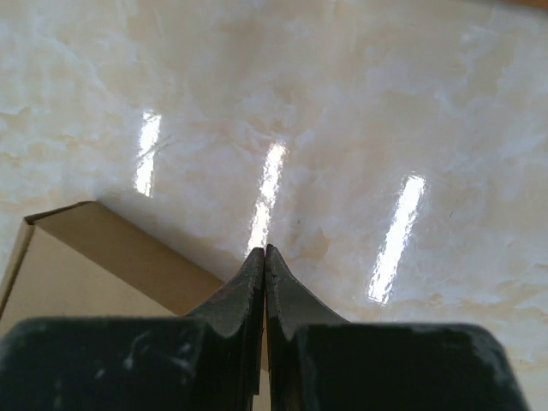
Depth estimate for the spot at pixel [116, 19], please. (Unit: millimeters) Around 196 mm
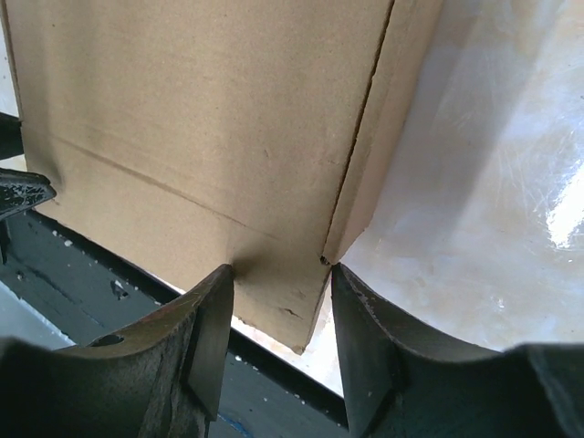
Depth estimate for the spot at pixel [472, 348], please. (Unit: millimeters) Around 69 mm
